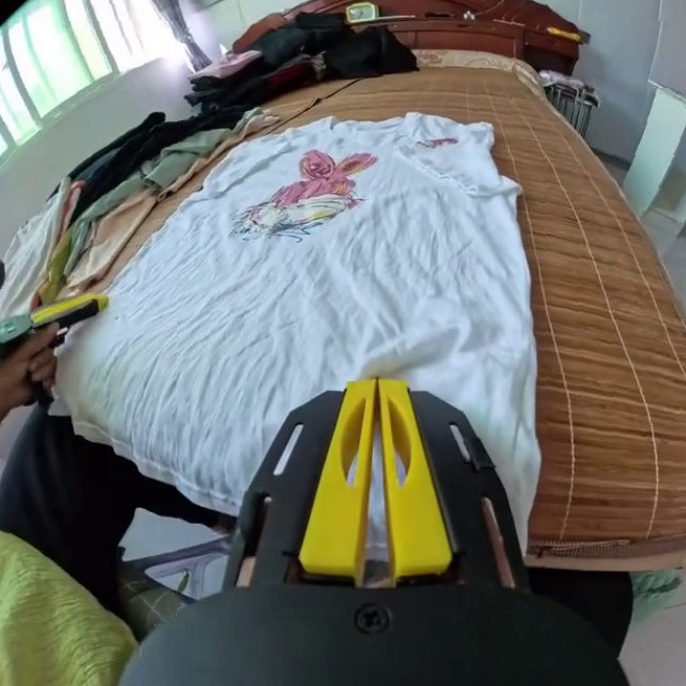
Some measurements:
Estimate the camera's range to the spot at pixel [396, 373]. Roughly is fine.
Approx. 18 cm
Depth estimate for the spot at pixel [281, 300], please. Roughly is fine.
Approx. 27 cm
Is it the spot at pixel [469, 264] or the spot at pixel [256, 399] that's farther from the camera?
The spot at pixel [469, 264]
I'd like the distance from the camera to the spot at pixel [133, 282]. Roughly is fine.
Approx. 39 cm
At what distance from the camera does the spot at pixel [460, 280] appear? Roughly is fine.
Approx. 25 cm
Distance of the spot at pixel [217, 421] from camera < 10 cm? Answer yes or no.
No
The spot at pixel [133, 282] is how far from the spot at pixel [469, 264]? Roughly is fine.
Approx. 46 cm
